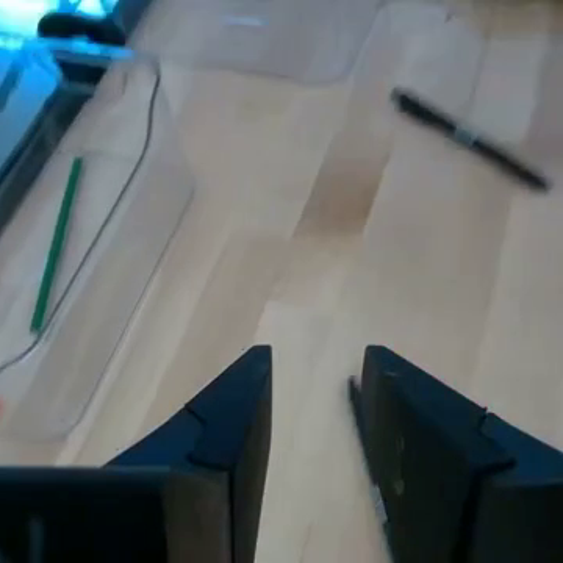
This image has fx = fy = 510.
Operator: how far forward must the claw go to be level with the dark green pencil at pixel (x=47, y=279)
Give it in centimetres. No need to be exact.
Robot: 27
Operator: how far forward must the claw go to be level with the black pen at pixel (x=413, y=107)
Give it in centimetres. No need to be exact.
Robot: 33
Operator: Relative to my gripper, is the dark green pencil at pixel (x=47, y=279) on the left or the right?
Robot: left
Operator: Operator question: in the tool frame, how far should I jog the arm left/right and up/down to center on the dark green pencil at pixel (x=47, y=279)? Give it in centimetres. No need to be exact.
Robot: left by 19; down by 7
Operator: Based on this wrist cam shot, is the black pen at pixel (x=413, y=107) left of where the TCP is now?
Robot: No
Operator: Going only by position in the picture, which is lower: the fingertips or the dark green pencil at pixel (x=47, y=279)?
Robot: The fingertips
